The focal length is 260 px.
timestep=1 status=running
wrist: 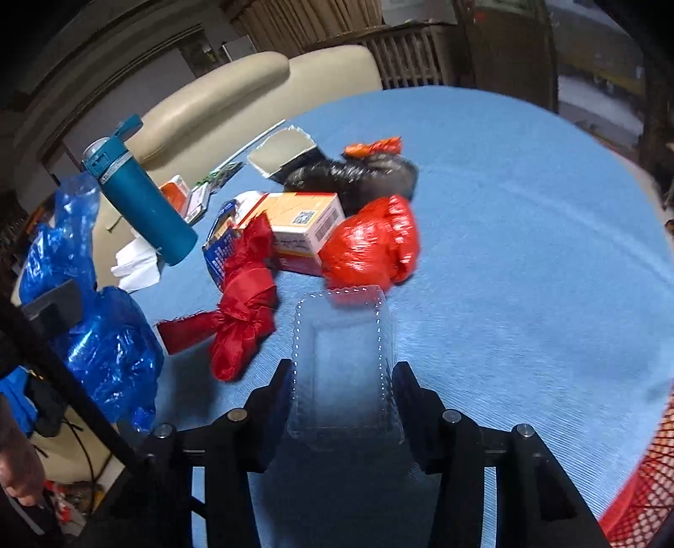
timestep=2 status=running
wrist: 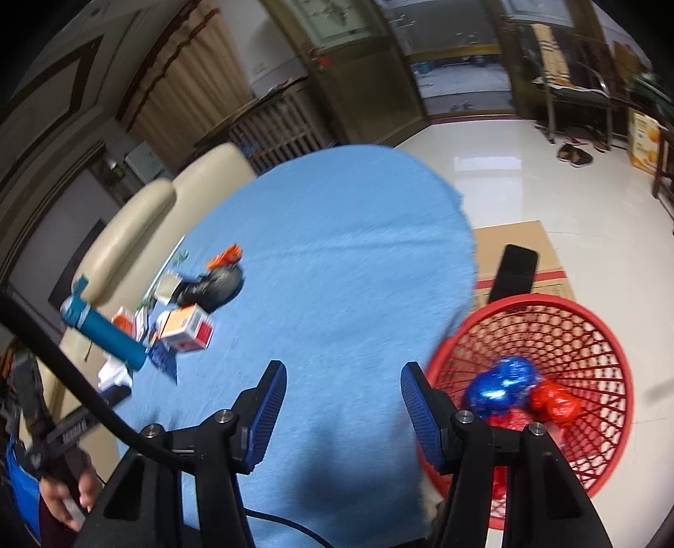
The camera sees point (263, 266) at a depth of 40 cm.
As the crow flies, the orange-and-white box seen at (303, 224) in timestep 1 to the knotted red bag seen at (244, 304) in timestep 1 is 7 cm.
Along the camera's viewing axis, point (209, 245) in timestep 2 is 59 cm out.
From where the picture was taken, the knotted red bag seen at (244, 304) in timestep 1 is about 16 cm away.
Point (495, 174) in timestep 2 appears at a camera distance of 118 cm.
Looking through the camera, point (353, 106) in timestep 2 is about 151 cm away.
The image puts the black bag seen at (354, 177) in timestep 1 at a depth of 19 cm.
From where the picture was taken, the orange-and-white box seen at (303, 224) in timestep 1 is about 16 cm away.
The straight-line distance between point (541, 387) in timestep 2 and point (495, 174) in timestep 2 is 142 cm.
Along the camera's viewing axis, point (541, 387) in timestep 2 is 23 cm out.
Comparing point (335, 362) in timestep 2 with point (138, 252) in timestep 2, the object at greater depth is point (138, 252) in timestep 2.
